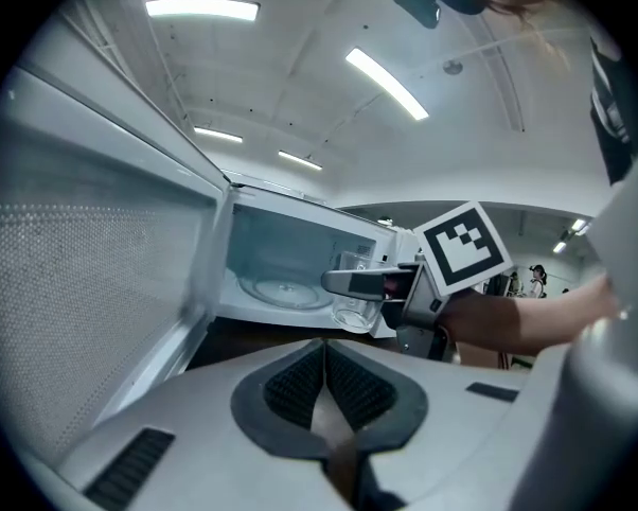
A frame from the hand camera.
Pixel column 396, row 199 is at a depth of 3191mm.
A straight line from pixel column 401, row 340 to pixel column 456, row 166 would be 3302mm long.
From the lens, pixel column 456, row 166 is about 2001mm away.
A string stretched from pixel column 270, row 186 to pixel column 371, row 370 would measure 5309mm.
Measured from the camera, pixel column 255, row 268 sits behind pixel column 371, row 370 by 436mm.
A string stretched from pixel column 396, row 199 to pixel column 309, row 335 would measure 3629mm.
